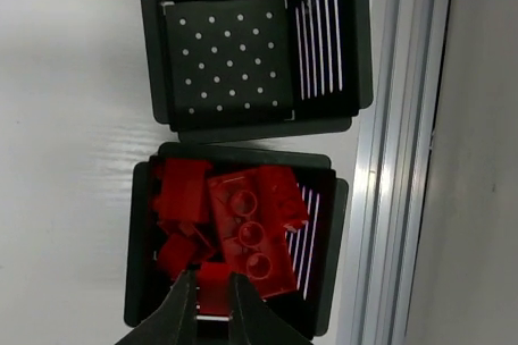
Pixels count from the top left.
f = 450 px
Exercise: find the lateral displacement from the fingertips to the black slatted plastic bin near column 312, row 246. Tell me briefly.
Looks like 4.4 cm to the right.
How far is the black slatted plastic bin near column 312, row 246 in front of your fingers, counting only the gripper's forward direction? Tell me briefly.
Approximately 4.0 cm.
